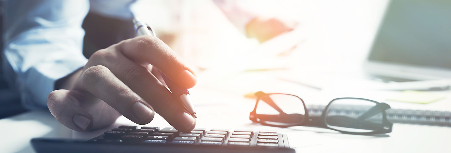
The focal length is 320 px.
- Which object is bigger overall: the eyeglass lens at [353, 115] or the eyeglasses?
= eyeglasses
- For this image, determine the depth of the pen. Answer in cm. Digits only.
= 26.9
